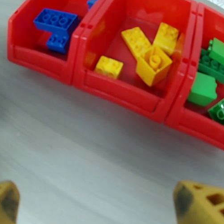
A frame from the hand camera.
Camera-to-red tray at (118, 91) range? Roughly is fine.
Approximately 22 cm.

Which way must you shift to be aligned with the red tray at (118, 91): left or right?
Right.

